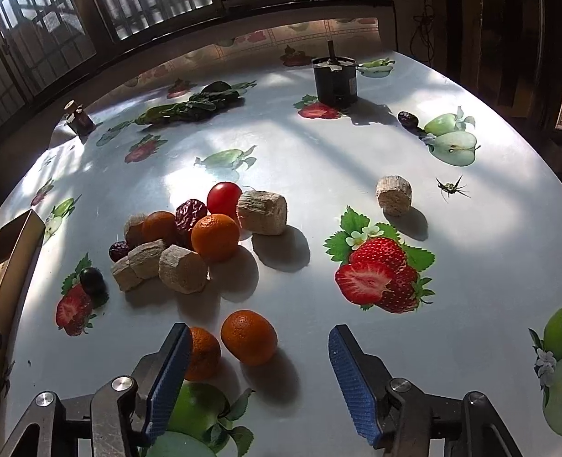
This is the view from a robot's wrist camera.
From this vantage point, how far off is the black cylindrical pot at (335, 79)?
32.9 cm
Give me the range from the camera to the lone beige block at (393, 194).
19.8 cm
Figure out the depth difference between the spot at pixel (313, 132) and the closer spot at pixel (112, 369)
15.5 cm
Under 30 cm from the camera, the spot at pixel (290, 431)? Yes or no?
yes
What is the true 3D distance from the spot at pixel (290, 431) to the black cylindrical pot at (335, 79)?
37.6 cm
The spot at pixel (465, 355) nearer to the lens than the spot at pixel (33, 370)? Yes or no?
yes
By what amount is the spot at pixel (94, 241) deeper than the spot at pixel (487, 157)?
3.9 cm
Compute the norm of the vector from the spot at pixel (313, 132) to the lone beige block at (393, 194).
15.4 cm
